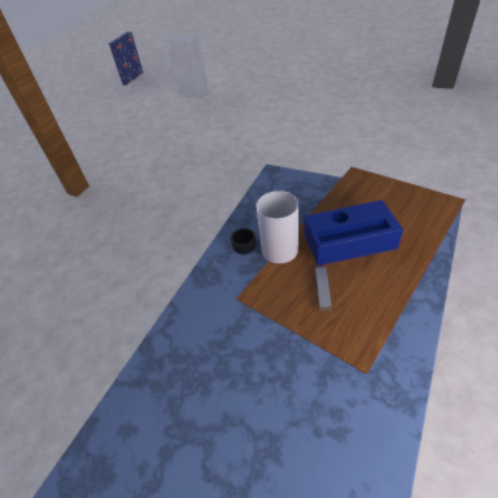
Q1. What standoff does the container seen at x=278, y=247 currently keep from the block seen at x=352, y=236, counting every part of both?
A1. Approx. 2.5 centimeters

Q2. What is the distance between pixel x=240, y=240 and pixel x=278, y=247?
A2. Approx. 12.5 centimeters

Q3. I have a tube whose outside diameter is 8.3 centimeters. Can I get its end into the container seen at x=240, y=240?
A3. No

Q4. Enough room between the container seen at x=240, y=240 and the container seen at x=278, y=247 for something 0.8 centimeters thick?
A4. Yes

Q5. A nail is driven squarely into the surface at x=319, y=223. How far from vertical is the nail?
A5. Approx. 1 degree

